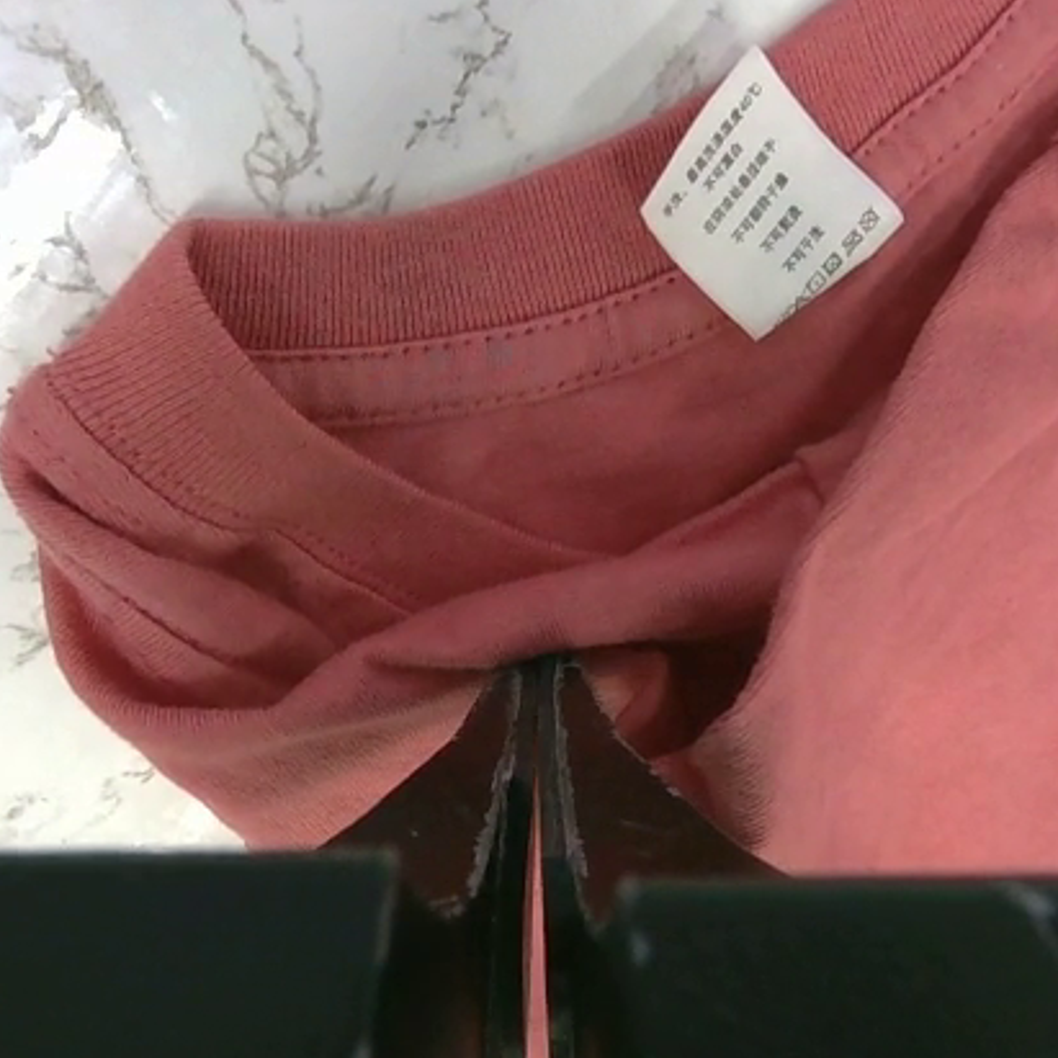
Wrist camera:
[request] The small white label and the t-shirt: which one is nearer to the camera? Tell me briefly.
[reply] The small white label, by the look of it.
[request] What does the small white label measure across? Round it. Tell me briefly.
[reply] Close to 3 centimeters.
